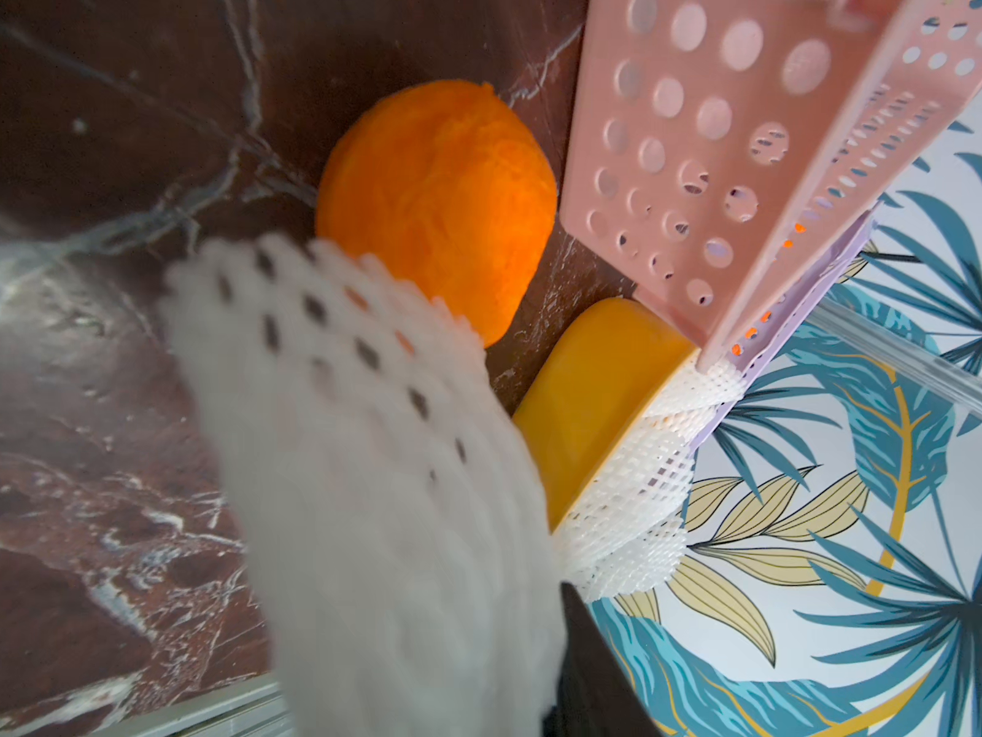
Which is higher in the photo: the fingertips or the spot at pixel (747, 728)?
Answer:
The fingertips.
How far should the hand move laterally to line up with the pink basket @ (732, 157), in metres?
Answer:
0.062 to the right
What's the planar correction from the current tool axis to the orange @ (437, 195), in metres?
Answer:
0.010 to the left and 0.080 up
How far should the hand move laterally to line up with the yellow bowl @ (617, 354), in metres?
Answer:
0.067 to the right
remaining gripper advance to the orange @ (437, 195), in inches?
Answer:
0.9
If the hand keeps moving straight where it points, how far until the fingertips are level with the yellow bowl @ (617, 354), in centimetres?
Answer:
13.7
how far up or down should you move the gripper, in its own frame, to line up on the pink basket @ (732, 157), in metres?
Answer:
0.085 up
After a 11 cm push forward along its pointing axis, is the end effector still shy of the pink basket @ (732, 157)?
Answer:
No.
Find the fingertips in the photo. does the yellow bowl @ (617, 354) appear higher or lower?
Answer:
Higher.
